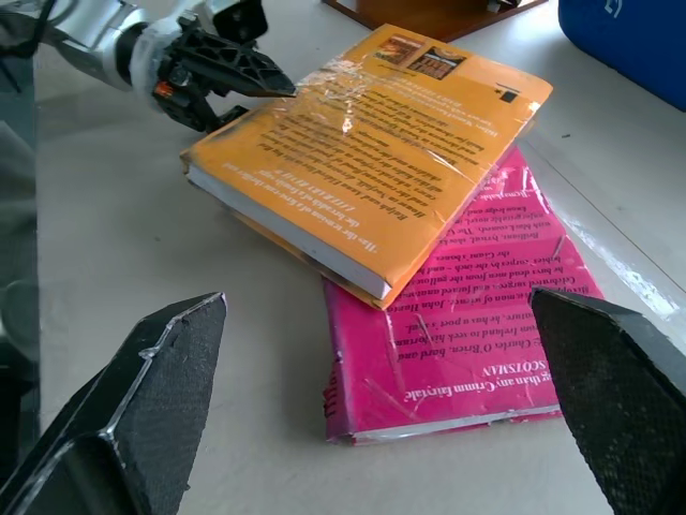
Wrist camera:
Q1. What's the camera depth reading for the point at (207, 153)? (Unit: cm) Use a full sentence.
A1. In this image, the depth of the point at (207, 153) is roughly 25 centimeters.

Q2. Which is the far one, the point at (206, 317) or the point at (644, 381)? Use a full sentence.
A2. Comparing how far the point at (206, 317) and the point at (644, 381) are from the camera, the farther is the point at (206, 317).

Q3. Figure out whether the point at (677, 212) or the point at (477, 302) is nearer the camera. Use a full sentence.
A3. Of the point at (477, 302) and the point at (677, 212), the lower depth value goes to the point at (477, 302).

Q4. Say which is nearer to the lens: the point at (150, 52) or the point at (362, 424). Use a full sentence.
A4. The point at (150, 52) and the point at (362, 424) differ in depth, and the closer of them is the point at (362, 424).

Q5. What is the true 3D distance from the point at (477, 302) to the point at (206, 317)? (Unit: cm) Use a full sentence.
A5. From the point at (477, 302) to the point at (206, 317) it is 16 centimeters.

